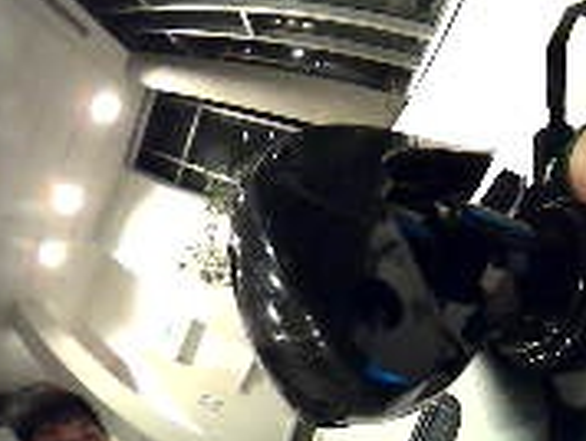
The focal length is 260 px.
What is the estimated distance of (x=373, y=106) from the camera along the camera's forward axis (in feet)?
7.968

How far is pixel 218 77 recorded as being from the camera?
8.254ft

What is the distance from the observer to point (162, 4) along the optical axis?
1.765 meters

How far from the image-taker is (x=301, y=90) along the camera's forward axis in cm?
246.0

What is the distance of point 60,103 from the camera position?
7.003 ft

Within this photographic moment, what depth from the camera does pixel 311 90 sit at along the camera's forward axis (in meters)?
2.452

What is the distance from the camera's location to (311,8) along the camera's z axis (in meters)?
1.668
